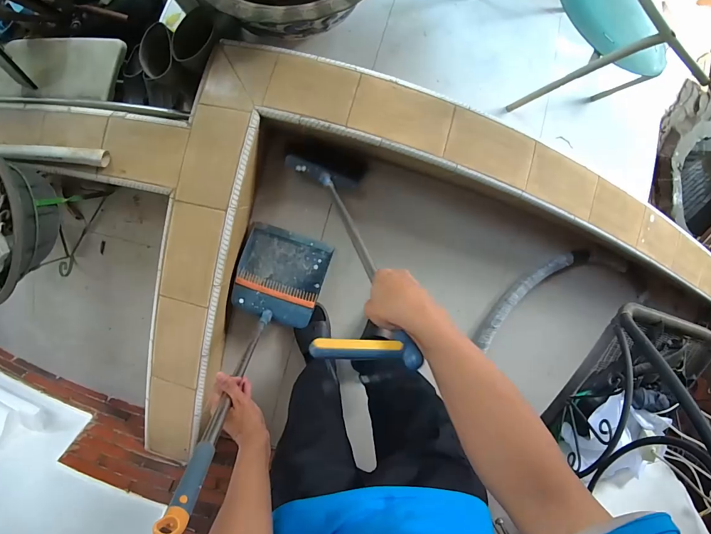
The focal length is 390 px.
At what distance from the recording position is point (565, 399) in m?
0.800

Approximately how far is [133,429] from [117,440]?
77mm

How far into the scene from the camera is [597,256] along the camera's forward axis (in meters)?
1.153

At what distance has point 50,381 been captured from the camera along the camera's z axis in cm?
106.8

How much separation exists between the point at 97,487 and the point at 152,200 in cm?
86.6

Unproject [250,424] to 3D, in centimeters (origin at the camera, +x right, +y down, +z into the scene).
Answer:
(-14.8, 22.2, 50.2)

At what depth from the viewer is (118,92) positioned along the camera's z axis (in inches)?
36.59

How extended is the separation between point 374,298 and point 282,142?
0.734 meters

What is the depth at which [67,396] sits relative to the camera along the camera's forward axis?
1.056 m

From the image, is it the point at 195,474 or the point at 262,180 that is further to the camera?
the point at 262,180

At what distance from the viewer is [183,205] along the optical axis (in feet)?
2.883

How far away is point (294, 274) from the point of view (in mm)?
1105

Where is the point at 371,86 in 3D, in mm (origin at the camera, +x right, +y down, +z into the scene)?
(44, -434, 860)

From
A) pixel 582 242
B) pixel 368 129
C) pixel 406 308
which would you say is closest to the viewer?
pixel 406 308

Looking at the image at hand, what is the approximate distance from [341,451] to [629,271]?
1.230 meters

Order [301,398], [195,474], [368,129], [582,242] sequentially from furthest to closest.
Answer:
[582,242]
[368,129]
[301,398]
[195,474]

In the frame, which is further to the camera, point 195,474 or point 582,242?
point 582,242

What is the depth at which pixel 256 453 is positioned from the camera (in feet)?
1.559

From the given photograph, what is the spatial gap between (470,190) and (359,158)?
0.315m

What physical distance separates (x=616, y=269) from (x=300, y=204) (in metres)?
1.105

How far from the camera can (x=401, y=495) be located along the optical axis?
1.570 ft

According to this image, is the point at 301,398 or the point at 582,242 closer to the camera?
the point at 301,398

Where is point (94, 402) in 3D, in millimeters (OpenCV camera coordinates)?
(-933, 478, 1093)
